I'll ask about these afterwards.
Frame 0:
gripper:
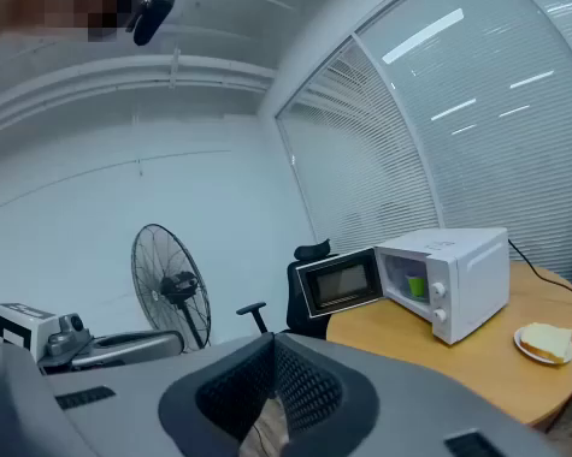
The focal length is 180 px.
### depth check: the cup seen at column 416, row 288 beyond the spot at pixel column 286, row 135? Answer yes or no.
No.

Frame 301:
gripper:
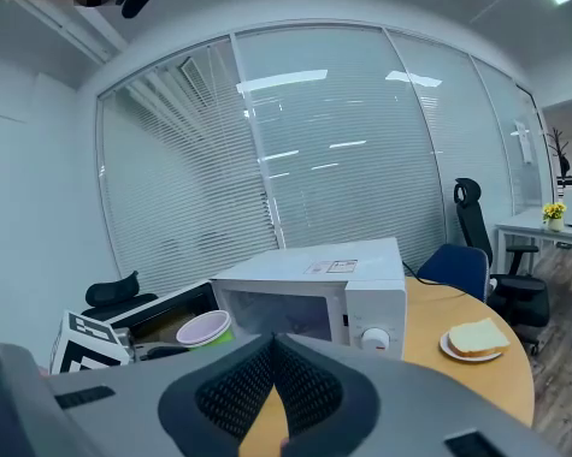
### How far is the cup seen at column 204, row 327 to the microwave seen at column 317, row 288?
Roughly 7.5 inches.

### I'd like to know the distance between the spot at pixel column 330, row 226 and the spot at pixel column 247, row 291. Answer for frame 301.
Roughly 29.1 inches.

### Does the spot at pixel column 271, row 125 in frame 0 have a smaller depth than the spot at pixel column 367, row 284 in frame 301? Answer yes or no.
No.

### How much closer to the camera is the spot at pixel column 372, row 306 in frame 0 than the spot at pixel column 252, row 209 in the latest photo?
9.1 inches.

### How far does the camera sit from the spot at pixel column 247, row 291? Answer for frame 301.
Roughly 15.6 inches.

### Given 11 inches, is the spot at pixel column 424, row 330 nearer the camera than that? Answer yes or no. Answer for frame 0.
No.

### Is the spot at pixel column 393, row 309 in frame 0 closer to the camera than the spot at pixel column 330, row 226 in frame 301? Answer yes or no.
Yes.

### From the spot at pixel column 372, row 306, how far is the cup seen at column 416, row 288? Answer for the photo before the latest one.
Roughly 9.5 inches.

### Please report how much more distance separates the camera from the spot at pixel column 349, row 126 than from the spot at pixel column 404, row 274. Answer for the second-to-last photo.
Roughly 23.9 inches.

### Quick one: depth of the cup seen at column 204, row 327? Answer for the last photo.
Roughly 8.6 inches.

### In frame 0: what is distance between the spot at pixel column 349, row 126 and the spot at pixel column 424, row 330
Roughly 54.9 inches.

